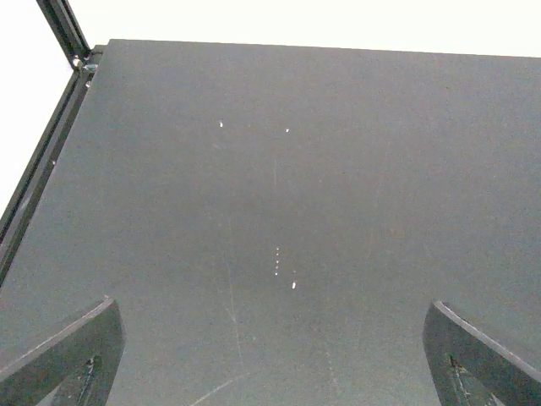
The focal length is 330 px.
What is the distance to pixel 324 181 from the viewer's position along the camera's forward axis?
1.283 ft

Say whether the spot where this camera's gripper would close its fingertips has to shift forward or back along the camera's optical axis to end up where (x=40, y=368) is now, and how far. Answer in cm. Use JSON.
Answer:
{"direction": "back", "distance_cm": 3.2}

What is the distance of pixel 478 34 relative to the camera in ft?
1.685

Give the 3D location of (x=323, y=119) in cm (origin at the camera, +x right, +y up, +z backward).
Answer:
(7.0, 11.5, -44.4)

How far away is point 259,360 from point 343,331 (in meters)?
0.081

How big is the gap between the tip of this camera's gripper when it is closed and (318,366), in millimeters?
224

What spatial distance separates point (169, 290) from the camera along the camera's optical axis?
317mm

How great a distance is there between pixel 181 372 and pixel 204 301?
0.205ft

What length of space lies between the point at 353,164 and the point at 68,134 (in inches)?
14.13

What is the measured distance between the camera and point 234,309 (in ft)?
1.017

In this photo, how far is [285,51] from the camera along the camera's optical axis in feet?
1.705

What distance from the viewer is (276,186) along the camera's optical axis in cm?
38.5

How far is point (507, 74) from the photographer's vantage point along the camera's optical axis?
51.3 cm

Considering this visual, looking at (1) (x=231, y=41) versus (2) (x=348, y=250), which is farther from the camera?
(1) (x=231, y=41)

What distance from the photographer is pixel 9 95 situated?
0.403 metres

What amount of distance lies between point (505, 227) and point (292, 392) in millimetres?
293

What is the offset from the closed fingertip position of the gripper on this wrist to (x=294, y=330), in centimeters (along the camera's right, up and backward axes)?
(2.1, -8.1, -20.7)

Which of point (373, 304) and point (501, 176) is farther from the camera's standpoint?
point (501, 176)

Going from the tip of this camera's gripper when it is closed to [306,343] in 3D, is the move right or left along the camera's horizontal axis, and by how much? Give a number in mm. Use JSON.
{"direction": "right", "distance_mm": 31}

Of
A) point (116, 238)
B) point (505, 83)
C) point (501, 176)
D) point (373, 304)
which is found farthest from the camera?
point (505, 83)

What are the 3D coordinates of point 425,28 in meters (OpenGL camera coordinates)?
(0.239, 0.274, -0.506)

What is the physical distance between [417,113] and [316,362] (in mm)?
354

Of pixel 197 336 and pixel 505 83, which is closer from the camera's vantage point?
pixel 197 336

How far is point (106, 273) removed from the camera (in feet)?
1.059

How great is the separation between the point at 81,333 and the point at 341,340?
266 millimetres

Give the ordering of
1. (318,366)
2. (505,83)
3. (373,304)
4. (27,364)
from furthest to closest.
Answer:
(505,83), (373,304), (318,366), (27,364)

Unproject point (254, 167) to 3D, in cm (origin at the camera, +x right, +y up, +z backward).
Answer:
(-2.0, 4.6, -39.8)
